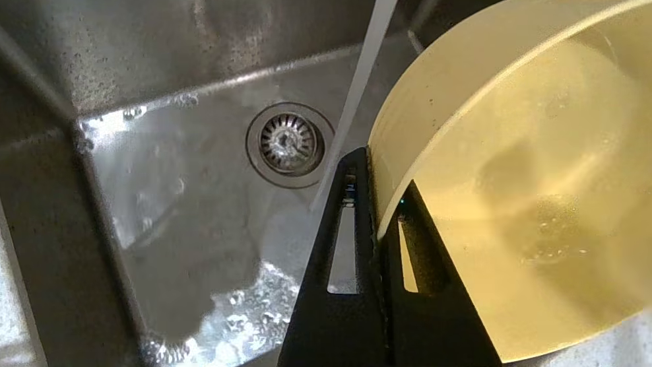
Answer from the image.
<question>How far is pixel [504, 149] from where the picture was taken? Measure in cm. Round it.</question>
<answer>Pixel [504, 149] is at a depth of 17 cm.</answer>
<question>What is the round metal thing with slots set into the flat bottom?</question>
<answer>A sink drain strainer</answer>
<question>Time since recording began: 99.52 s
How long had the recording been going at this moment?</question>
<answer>99.52 s</answer>
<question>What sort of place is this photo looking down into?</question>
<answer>A wet metal sink</answer>
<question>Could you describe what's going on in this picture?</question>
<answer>A black gripper is holding the rim of a pale yellow bowl over a stainless steel sink. A stream of water runs down into the sink, where there is a round drain and some bubbly water. The bowl looks wet inside.</answer>
